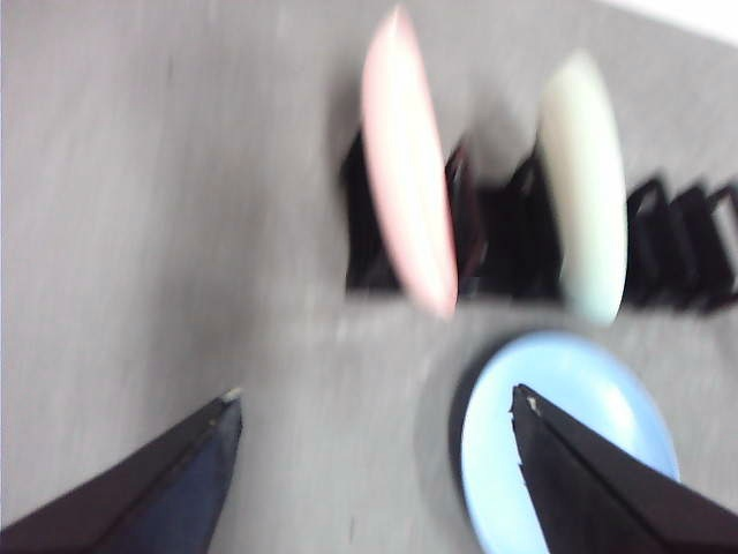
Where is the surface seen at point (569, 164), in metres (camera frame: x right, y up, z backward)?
(0.128, 0.076, -0.351)

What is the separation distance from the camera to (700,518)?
7.1 centimetres

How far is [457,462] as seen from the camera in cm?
39.9

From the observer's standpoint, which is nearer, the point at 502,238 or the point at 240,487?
the point at 240,487

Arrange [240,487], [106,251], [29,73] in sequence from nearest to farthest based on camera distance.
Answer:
[240,487] < [106,251] < [29,73]

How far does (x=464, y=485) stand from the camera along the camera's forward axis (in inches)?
15.44

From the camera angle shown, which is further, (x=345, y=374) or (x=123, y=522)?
(x=345, y=374)

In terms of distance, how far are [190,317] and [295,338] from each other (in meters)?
0.08

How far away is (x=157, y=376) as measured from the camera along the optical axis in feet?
1.15

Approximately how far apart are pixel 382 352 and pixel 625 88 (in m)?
0.49

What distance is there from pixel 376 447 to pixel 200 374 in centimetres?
13.5

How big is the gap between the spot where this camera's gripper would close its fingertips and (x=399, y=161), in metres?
0.20

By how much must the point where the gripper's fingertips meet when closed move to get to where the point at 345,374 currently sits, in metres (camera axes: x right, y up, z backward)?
(-0.025, -0.044, -0.272)

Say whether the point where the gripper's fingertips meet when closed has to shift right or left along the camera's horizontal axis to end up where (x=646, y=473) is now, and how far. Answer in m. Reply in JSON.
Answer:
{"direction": "right", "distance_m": 0.041}

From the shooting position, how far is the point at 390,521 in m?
0.36

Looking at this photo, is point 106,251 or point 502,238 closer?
point 106,251

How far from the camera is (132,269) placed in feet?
1.21

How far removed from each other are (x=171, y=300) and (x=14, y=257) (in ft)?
0.33

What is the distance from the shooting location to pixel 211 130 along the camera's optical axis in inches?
17.13

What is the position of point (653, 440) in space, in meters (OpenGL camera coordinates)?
(0.233, -0.138, -0.446)

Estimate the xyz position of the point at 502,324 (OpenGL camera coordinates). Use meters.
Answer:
(0.110, -0.042, -0.464)

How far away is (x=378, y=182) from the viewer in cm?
31.0

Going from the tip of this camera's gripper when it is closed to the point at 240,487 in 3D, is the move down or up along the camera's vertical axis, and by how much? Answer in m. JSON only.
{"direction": "down", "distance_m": 0.107}

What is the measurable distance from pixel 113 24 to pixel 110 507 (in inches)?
18.70

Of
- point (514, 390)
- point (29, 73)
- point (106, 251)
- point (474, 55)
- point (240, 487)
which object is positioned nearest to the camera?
point (514, 390)

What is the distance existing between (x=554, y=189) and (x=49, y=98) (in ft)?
1.27

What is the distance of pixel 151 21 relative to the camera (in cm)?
45.5
